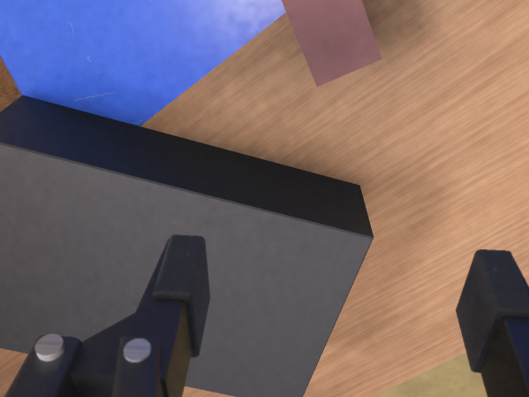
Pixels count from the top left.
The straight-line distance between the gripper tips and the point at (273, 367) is 21 cm.
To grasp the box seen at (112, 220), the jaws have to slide left.
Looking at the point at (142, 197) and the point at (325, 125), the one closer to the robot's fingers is the point at (142, 197).
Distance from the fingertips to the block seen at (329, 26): 16 cm.
